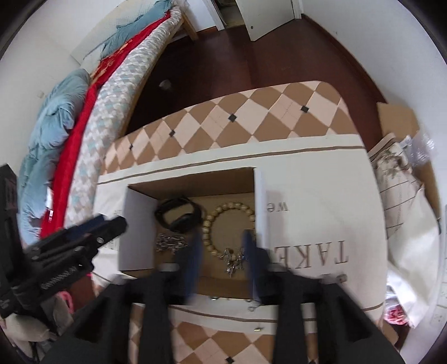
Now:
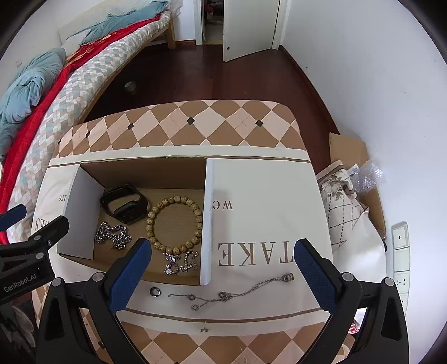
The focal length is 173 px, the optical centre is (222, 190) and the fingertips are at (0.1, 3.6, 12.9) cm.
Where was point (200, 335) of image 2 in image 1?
[254, 333]
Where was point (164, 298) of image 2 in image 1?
[223, 301]
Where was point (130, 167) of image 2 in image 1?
[177, 182]
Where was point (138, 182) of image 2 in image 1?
[190, 191]
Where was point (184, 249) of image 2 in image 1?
[241, 255]
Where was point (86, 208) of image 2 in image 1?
[141, 221]
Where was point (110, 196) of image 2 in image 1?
[164, 208]
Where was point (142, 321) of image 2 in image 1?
[202, 321]
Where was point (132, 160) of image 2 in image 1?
[179, 174]
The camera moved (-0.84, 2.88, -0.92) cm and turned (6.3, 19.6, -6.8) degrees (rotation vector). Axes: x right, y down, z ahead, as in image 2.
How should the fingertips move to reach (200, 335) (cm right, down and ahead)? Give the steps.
Same point in image 1: (254, 333)
Lens distortion: too large to triangulate
Depth ≈ 15.6 cm
Right of the camera ≈ -2.7 cm
Down from the camera ≈ 17.9 cm
Offset = (right, down, depth) - fingertips = (-2.7, 17.9, 15.6) - (0.1, 3.6, 12.9) = (-2.8, 14.3, 2.7) cm
Between the fingers? no
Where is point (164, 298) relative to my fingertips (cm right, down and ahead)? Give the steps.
Same point in image 1: (223, 301)
Lens distortion: large, but it has little effect on this depth
Corrected for the turn = (223, 301) rotated by (-6.3, -19.6, 6.8) degrees = (142, 336)
Shift in y = 336 - 298 = 38 px
Pixels from centre = 336 - 190 = 146 px
Depth = (focal length * move down - pixels from centre * move ahead) / shift = (173 * 2.88 - 146 * (-0.92)) / 38 = (498.24 - (-134.32)) / 38 = 632.56 / 38 = 16.6 cm
Right of the camera ≈ -6.8 cm
Down from the camera ≈ 12.7 cm
Offset = (right, down, depth) - fingertips = (-6.8, 12.7, 16.6) - (0.1, 3.6, 12.9) = (-6.9, 9.1, 3.7) cm
Between the fingers? no
